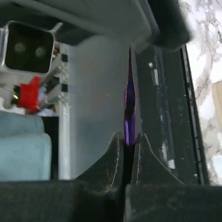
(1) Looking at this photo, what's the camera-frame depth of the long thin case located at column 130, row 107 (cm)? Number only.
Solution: 11.4
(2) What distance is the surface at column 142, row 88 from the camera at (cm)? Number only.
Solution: 50.5
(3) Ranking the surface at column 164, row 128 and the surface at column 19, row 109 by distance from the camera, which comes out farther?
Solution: surface at column 19, row 109
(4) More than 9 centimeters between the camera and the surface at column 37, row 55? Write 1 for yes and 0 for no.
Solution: 1
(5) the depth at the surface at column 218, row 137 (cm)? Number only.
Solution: 34.2
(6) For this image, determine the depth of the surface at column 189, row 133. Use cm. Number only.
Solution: 39.1
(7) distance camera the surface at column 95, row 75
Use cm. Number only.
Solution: 69.6
